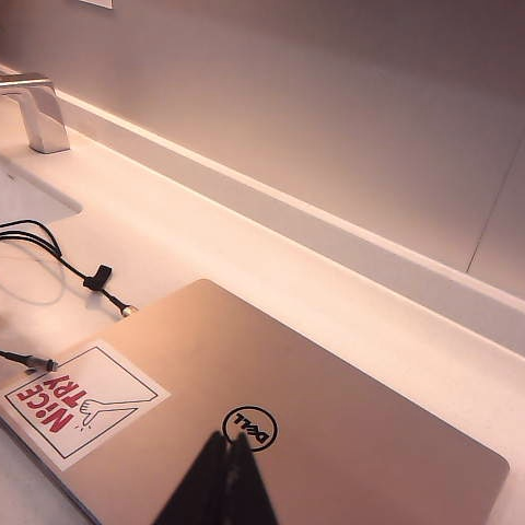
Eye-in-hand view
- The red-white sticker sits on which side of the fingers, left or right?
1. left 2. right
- 1
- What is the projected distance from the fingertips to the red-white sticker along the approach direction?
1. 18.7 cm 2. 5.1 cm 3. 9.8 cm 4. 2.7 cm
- 1
